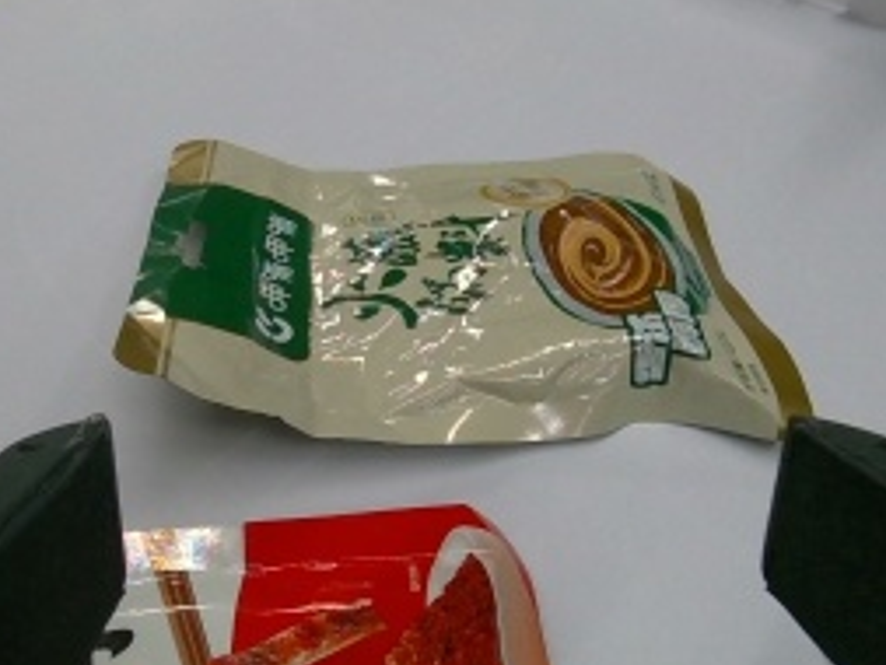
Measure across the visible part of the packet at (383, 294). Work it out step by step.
Real size ≈ 17.7 cm
Endpoints: (133, 286), (749, 307)
Size in the image = √((749 − 133)² + (307 − 286)²) = 616 px
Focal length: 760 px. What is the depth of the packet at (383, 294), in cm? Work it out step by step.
Depth = focal length × real size ÷ size in the image = 760 × 17.7 ÷ 616 = 21.8 cm
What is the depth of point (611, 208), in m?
0.241
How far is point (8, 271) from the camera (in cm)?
23.9
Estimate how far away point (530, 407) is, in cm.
19.9
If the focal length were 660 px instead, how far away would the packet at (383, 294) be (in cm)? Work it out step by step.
Depth = focal length × real size ÷ size in the image = 660 × 17.7 ÷ 616 = 19.0 cm
